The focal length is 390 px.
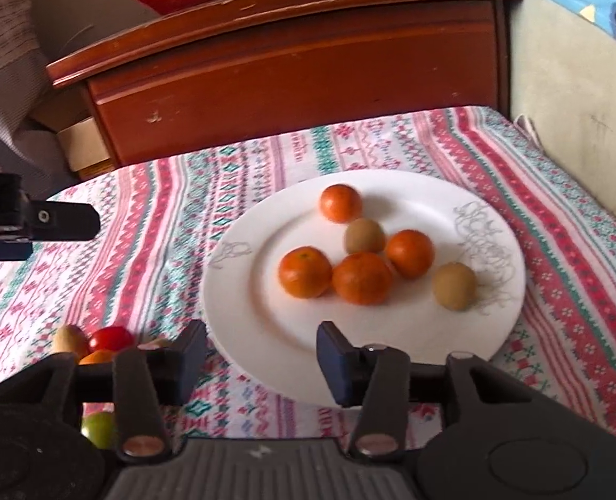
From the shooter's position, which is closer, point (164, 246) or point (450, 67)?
point (164, 246)

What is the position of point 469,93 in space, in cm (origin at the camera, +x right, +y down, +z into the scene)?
(17.6, -16.3, 37.6)

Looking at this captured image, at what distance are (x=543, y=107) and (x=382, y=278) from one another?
0.269 meters

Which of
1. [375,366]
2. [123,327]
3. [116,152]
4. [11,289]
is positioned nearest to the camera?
[375,366]

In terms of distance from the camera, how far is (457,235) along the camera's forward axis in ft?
0.846

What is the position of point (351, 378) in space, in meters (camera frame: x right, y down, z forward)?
(0.011, 0.031, 0.094)

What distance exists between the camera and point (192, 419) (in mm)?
192

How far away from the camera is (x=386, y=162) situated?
1.152ft

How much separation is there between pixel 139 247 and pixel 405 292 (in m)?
0.223

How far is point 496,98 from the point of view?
37.9 cm

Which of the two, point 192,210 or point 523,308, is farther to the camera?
point 192,210

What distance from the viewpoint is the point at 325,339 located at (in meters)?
0.117

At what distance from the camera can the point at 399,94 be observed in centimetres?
37.5

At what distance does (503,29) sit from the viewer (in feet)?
1.091

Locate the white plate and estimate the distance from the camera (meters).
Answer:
(266,336), 0.218 meters

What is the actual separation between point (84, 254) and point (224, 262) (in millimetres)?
164

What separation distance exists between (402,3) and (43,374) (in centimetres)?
38.3

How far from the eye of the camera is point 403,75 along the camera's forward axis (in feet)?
1.187
